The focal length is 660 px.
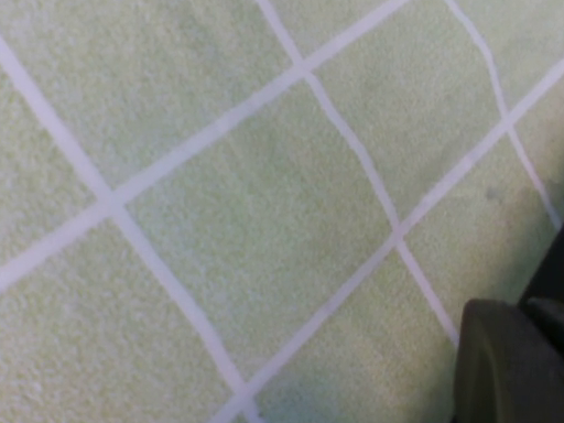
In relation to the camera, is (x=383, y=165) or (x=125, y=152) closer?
(x=125, y=152)

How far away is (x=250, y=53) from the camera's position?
121mm

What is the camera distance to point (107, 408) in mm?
98

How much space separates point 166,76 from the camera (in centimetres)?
11.1

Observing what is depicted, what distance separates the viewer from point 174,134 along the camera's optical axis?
11.0cm

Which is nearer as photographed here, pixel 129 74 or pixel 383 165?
pixel 129 74

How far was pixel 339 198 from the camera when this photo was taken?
0.420 ft

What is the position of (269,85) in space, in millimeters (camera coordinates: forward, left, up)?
(122, 2, 23)

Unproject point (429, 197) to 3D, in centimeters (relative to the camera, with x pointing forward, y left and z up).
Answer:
(14.3, -3.1, 0.3)

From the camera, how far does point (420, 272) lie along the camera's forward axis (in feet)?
0.46

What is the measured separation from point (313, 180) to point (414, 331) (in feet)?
0.13

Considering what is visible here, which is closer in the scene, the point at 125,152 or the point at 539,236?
the point at 125,152

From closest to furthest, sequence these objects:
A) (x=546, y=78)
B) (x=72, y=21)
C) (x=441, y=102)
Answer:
(x=72, y=21) → (x=441, y=102) → (x=546, y=78)

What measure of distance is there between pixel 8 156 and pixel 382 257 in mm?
73

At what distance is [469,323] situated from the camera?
4.12 inches

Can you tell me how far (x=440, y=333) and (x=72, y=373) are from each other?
0.08m

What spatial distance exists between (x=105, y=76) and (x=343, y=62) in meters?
0.05

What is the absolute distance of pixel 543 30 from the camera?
17.5 centimetres

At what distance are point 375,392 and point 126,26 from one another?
0.08 m

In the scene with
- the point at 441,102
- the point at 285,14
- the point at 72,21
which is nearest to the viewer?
the point at 72,21

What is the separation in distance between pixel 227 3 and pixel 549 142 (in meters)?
0.09

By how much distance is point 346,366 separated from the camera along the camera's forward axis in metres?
0.12

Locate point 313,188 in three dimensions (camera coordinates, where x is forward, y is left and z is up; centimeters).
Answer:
(12.5, -0.6, 0.4)
